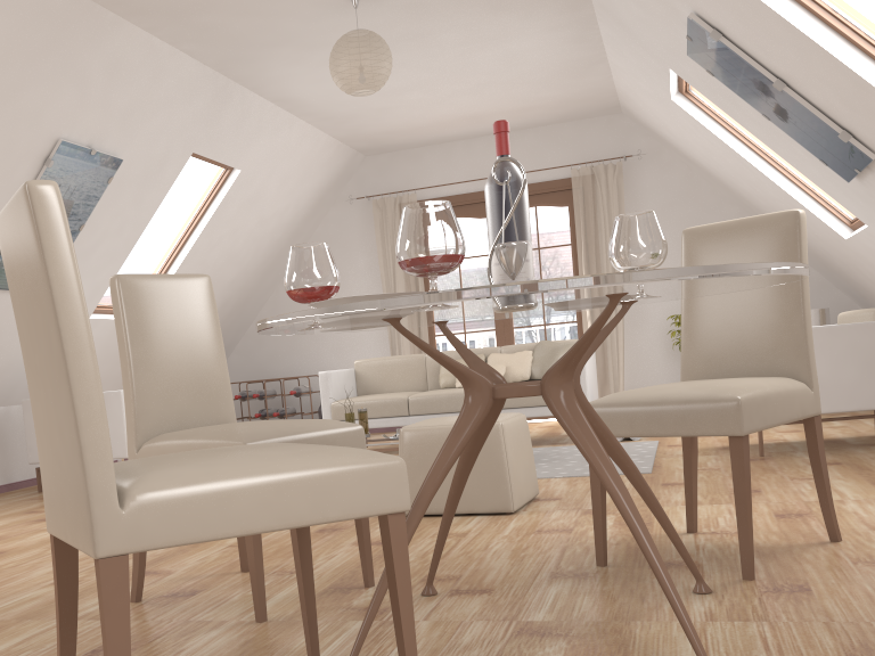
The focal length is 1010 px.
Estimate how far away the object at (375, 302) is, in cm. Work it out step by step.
Edge pixels: (310, 307), (441, 298)
Real size ≈ 27.5 cm
Size in the image = √((441 - 310)² + (307 - 298)²) = 131 px
Depth = focal length · real size / size in the image = 1010 · 27.5 / 131 = 212.0 cm
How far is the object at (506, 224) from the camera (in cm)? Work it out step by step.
Edge pixels: (503, 155), (511, 279)
Real size ≈ 28.4 cm
Size in the image = √((511 - 503)² + (279 - 155)²) = 124 px
Depth = focal length · real size / size in the image = 1010 · 28.4 / 124 = 231.3 cm
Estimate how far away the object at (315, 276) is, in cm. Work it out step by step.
Edge pixels: (311, 244), (311, 302)
Real size ≈ 14.2 cm
Size in the image = 302 - 244 = 58 px
Depth = focal length · real size / size in the image = 1010 · 14.2 / 58 = 247.3 cm
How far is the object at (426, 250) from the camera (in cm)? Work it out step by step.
Edge pixels: (430, 200), (430, 290)
Real size ≈ 17.5 cm
Size in the image = 290 - 200 = 90 px
Depth = focal length · real size / size in the image = 1010 · 17.5 / 90 = 196.4 cm
